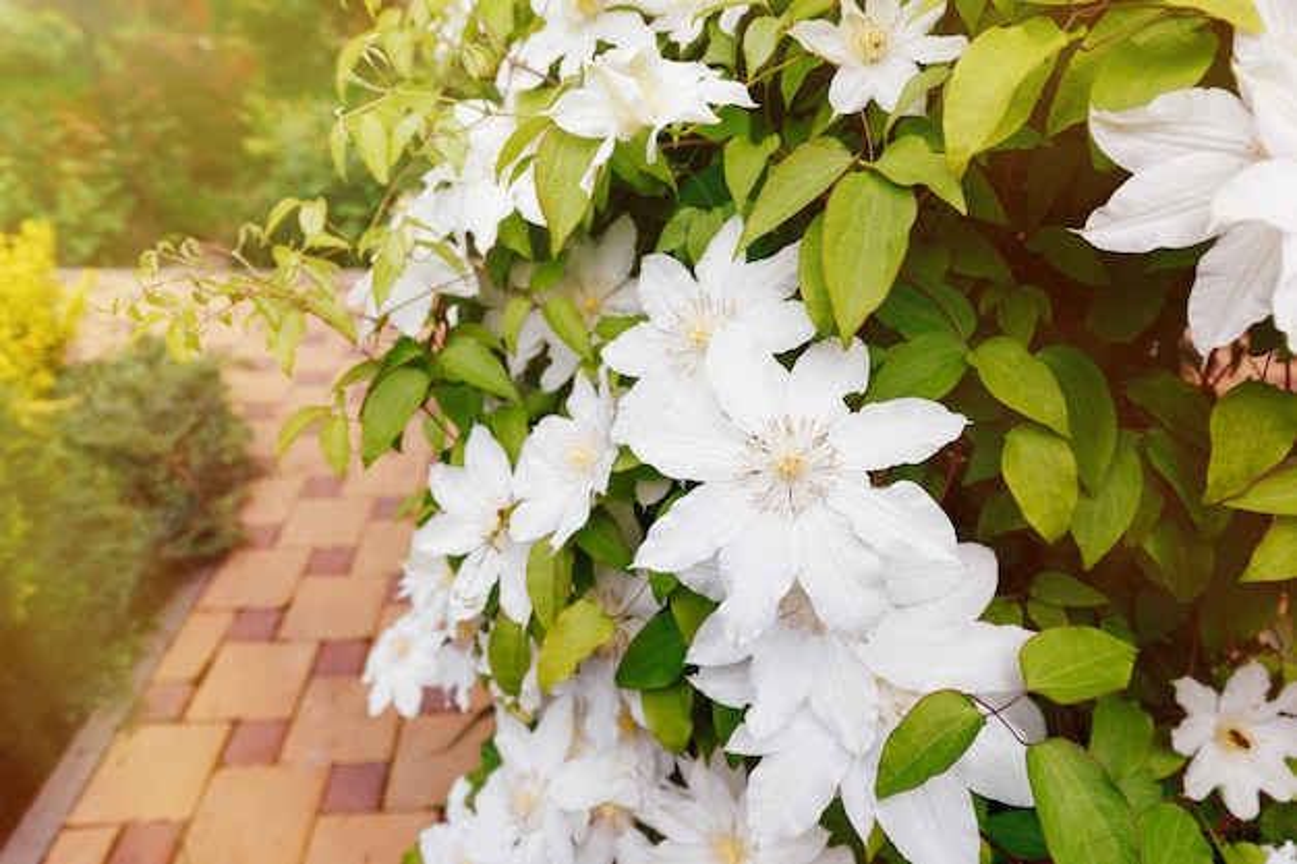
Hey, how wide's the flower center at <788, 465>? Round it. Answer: Maybe 4 cm.
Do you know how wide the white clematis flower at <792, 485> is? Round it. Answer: Around 14 cm across.
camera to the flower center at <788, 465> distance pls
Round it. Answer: Maybe 50 cm.
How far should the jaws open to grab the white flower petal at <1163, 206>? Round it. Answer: 3 cm wide.
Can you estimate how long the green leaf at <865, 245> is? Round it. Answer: I'd guess 7 cm.
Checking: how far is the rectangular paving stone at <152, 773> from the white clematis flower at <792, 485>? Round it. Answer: They're about 110 cm apart.
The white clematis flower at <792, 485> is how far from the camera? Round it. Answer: The depth is 51 cm.
